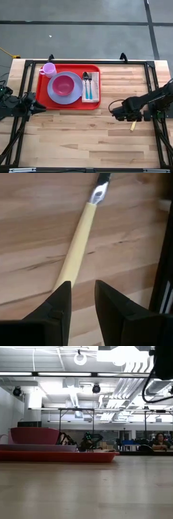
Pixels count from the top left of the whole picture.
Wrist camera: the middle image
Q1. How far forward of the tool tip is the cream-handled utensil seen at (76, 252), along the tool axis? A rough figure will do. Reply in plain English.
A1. To be level with the cream-handled utensil seen at (76, 252), the gripper must still advance 6 centimeters.

